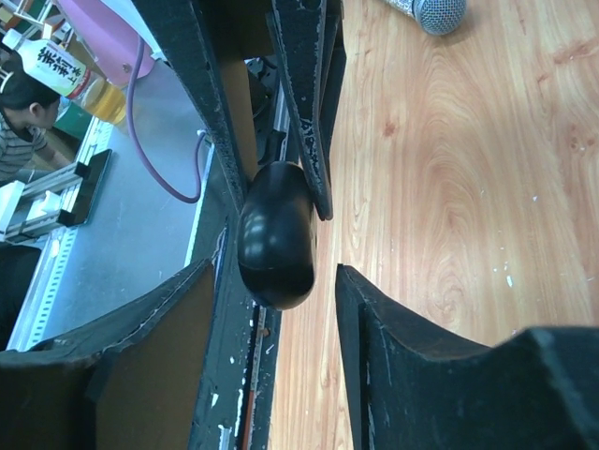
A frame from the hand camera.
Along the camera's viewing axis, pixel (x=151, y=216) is sixty-two centimetres out.
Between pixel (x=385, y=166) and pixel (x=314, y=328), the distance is eighteen centimetres.
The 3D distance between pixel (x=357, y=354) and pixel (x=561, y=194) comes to twenty-nine centimetres.
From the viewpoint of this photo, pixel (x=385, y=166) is forty-one centimetres away.
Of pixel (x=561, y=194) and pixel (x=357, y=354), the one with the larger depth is pixel (x=561, y=194).
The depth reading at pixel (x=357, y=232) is forty centimetres.
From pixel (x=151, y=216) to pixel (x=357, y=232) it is thirty-seven centimetres.
